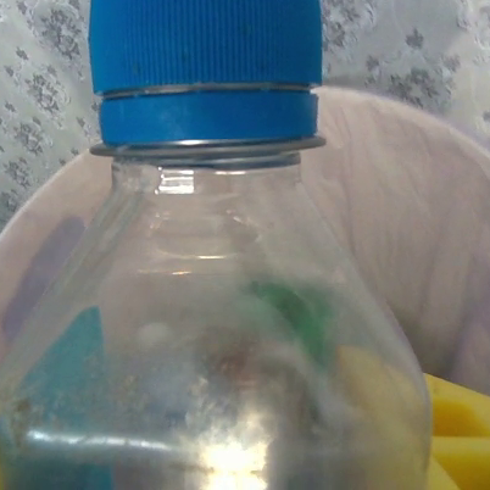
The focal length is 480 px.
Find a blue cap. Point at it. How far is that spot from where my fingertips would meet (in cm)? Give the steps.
Where the fingertips would meet: at (205, 378), depth ≈ 9.3 cm
Blue cap: at (200, 17), depth ≈ 6.6 cm
Ahead = object depth - fingertip depth = 6.6 - 9.3 = -2.7 cm
Right of the fingertips ≈ -0.1 cm
Down from the fingertips ≈ -6.0 cm
Distance = √(ahead² + right² + down²) = √((-2.7)² + (-0.1)² + (-6.0)²) = 6.6 cm
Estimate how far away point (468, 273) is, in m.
0.246
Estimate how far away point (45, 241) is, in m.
0.274
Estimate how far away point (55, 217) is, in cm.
27.8
